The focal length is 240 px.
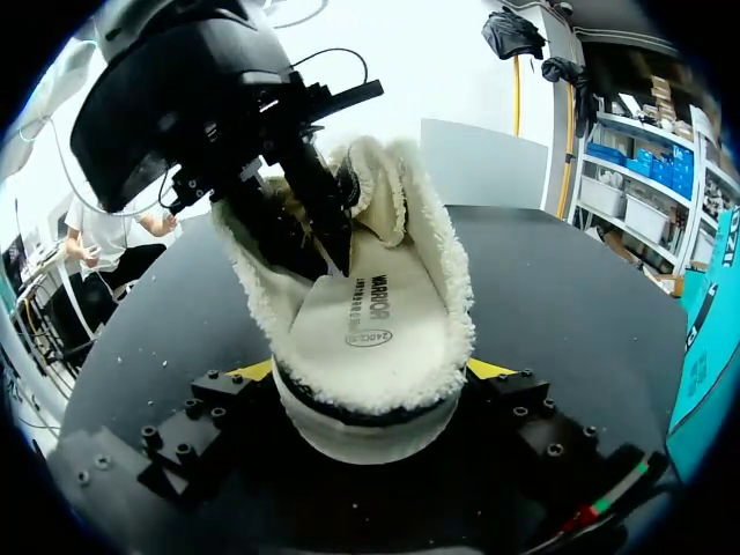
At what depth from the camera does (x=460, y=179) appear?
357mm

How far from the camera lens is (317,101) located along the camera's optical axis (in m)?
0.089

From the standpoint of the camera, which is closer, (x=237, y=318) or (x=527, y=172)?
(x=237, y=318)

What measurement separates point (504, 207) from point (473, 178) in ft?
0.313

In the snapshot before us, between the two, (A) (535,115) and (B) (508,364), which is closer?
(B) (508,364)

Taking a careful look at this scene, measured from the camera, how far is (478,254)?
224mm

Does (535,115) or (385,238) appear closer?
(385,238)

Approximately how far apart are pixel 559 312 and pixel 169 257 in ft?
1.383

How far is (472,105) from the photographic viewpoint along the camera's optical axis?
124.1 cm

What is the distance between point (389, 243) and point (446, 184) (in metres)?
0.267

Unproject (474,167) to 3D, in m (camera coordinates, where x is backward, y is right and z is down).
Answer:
(-0.348, 0.165, -0.179)

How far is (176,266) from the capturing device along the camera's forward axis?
0.683ft

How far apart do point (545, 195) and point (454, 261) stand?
226.1cm

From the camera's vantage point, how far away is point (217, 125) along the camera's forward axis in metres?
0.074

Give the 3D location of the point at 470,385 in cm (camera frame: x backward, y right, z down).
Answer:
(-7.9, 3.6, 4.1)

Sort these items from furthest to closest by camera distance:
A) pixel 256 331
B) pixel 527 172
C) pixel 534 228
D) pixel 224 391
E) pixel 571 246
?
pixel 527 172 → pixel 534 228 → pixel 571 246 → pixel 256 331 → pixel 224 391

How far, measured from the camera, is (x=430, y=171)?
343mm

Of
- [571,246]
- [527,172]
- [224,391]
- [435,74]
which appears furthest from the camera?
[435,74]

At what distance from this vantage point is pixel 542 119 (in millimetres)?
1371

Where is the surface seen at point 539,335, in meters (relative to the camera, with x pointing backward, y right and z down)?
(-0.127, 0.107, 0.039)

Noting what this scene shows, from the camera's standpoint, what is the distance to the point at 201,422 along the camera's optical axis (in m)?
0.048

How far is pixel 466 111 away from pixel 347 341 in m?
1.742
